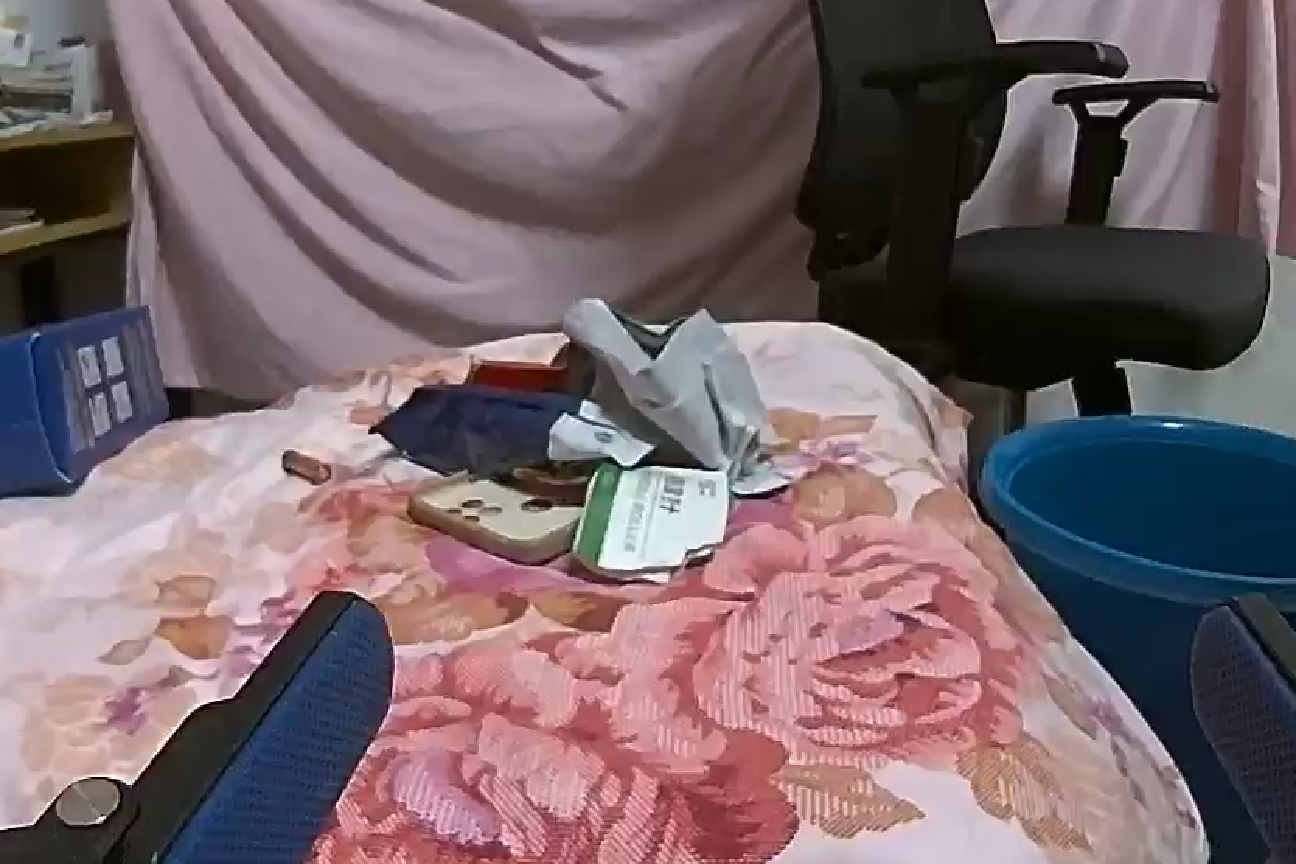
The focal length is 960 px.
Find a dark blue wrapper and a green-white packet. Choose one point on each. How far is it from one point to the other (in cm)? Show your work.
Dark blue wrapper: pixel (474, 429), depth ≈ 39.2 cm
Green-white packet: pixel (661, 522), depth ≈ 32.4 cm
Difference in the image plane ≈ 9.2 cm
Depth difference = 39.2 - 32.4 = 6.8 cm
Straight-line distance = √(difference in the image plane² + depth difference²) = √(9.2² + 6.8²) = 11.4 cm
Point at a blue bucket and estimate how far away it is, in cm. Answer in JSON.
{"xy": [1205, 546], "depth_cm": 59.4}
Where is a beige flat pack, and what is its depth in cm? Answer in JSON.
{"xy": [498, 518], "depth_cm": 35.4}
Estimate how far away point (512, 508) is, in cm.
36.0
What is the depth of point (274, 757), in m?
0.074
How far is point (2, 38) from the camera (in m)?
1.038
